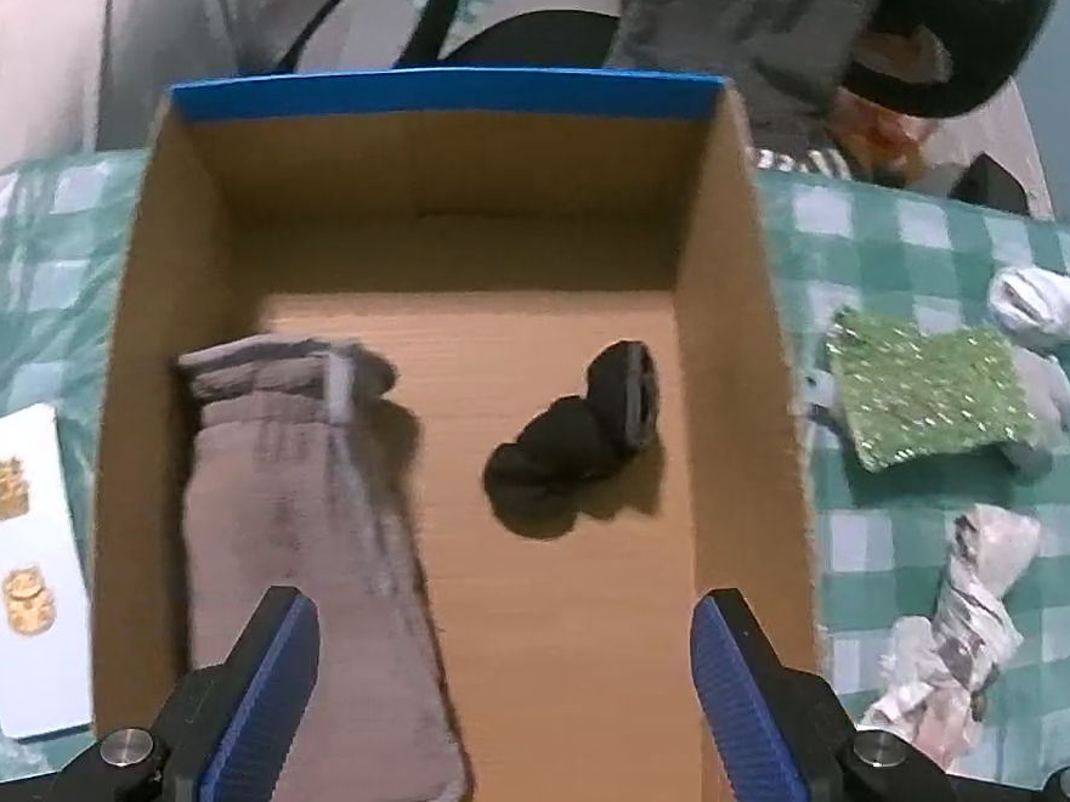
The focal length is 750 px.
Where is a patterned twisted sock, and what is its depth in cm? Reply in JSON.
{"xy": [967, 621], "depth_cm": 28.8}
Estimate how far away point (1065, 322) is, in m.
0.31
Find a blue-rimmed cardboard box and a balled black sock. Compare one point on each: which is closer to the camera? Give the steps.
Blue-rimmed cardboard box: pixel (760, 342), depth ≈ 25.3 cm
Balled black sock: pixel (578, 451), depth ≈ 30.0 cm
Comparison: 25.3 < 30.0
Answer: blue-rimmed cardboard box
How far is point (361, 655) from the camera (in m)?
0.28
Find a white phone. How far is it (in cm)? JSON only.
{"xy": [20, 572], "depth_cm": 30.6}
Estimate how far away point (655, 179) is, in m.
0.33
